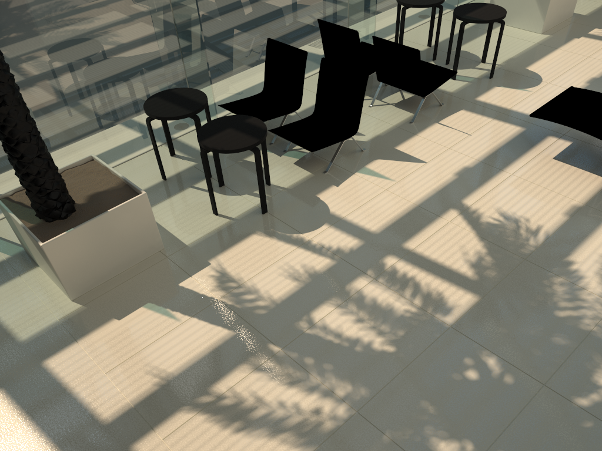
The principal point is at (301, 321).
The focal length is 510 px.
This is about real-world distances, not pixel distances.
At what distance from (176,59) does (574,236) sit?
4.73 metres

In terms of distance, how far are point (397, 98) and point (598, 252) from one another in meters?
3.54

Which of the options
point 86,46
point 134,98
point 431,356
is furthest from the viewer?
point 134,98

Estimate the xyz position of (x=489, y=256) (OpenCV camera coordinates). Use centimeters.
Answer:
(174, -60, 473)

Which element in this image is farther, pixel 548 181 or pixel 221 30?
pixel 221 30

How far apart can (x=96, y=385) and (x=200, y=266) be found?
4.86 ft

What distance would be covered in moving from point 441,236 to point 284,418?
247cm

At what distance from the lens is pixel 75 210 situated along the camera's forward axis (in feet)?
14.7

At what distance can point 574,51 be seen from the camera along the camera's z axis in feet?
25.0

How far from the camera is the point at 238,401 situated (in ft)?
12.5

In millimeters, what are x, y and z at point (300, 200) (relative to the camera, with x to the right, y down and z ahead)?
(-3, -1282, 5460)

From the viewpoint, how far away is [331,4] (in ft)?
23.3

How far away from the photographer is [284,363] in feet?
13.2

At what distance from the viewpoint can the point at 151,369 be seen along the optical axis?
159 inches

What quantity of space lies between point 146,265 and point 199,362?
1352 millimetres

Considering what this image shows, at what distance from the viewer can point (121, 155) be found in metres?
6.08

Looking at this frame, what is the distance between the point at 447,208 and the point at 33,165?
3804 millimetres

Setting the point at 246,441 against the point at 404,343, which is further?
the point at 404,343

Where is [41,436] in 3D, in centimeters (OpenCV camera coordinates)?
(-187, 84, 369)

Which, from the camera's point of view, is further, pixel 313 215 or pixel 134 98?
pixel 134 98

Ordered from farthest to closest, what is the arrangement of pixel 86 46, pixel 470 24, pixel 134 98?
pixel 470 24 > pixel 134 98 > pixel 86 46

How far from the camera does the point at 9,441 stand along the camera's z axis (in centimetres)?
368

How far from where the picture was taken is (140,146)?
20.3 feet
